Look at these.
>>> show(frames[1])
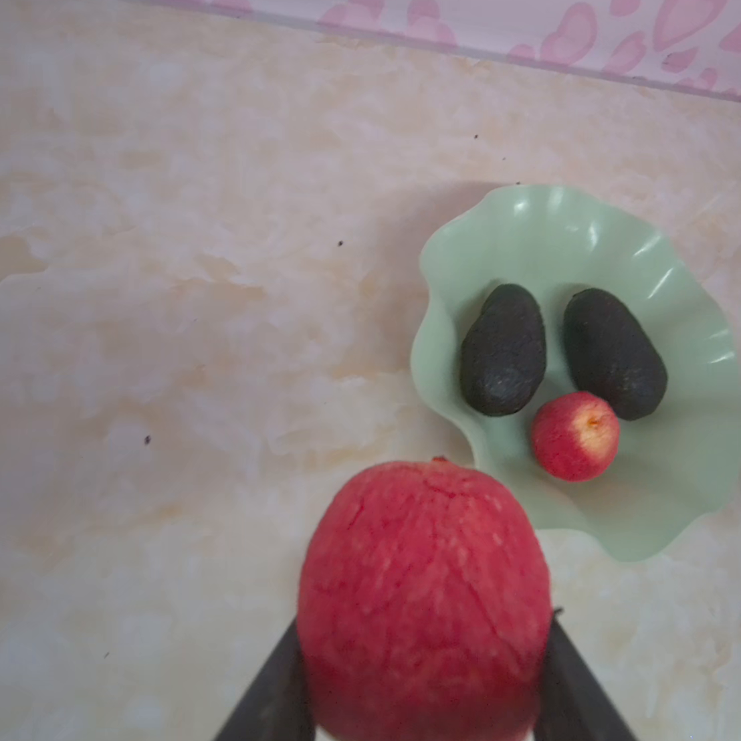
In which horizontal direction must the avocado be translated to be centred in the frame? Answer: Left.
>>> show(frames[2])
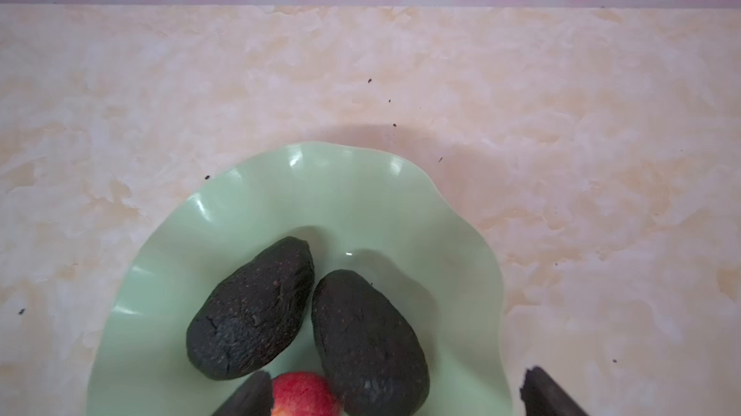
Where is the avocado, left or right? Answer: Left.
